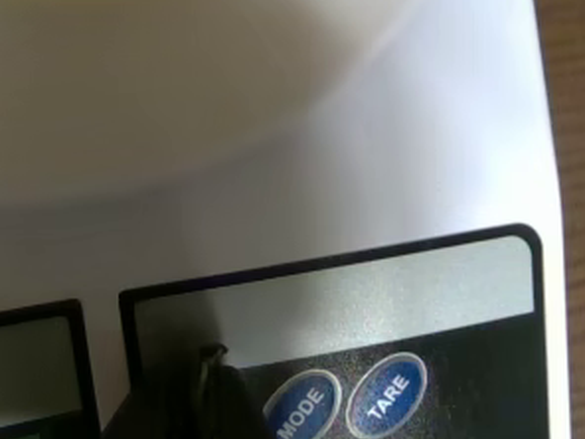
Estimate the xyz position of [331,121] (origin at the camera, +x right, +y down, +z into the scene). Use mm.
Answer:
(5, -15, 97)

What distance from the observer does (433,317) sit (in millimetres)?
107

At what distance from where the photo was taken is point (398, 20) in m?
0.098

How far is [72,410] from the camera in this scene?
0.295 ft

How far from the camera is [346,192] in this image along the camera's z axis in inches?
3.90

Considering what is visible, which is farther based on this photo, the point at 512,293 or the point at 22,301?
the point at 512,293

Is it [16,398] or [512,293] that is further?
[512,293]

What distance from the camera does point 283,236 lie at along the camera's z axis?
0.097 m

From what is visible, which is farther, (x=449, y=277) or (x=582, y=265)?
(x=582, y=265)

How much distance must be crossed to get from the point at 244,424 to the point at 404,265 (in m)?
0.040

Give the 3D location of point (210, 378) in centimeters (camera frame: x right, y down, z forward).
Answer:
(-1.2, 2.2, 9.0)

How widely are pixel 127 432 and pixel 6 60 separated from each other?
48 millimetres

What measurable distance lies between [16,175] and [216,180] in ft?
0.091

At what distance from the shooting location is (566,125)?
13.8 centimetres

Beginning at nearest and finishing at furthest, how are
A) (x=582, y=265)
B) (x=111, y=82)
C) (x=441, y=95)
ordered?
(x=111, y=82), (x=441, y=95), (x=582, y=265)

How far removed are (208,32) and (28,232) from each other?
0.120ft

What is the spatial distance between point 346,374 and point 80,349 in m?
0.041

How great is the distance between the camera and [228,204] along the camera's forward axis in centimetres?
9.3

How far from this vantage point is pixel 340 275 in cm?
10.1

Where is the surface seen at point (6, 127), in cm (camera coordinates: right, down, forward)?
(-3.7, -1.2, 7.7)

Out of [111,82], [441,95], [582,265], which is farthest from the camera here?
[582,265]

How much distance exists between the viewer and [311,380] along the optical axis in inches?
4.01

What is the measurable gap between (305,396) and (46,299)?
1.66 inches
